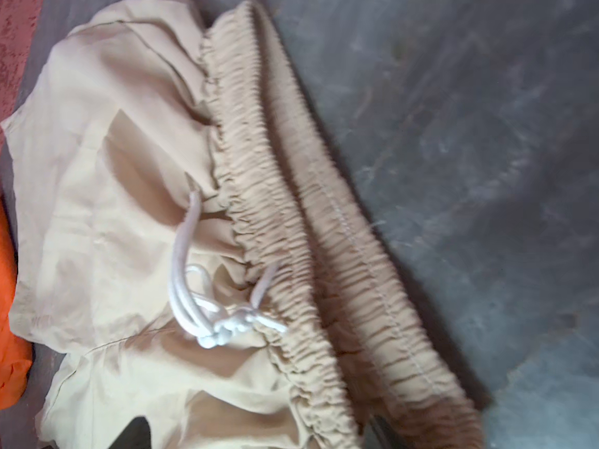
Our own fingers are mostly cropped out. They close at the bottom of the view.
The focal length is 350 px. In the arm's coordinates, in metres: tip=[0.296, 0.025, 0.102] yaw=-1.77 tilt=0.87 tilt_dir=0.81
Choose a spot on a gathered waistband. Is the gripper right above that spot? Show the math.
Gathered waistband: at (299, 238)
Spot straight below the gripper: (377, 357)
Offset right in the image ≈ -0.038 m
Offset up in the image ≈ 0.046 m
Image right, in the arm's axes = (cos(yaw), sin(yaw)) = (cos(-1.77), sin(-1.77)) = (-0.198, -0.980)
Image up, in the arm's axes = (-sin(yaw), cos(yaw)) = (0.980, -0.198)
Move = offset right × image right + offset up × image up = -0.038 × (-0.198, -0.980) + 0.046 × (0.980, -0.198) = (0.053, 0.028) m
Target = tip + move = (0.296, 0.025) + (0.053, 0.028) = (0.349, 0.053) m
Distance to move = √(0.053² + 0.028²) = 0.060 m
Lined up (within 0.02 m)? 0.060 ≥ 0.02, so no
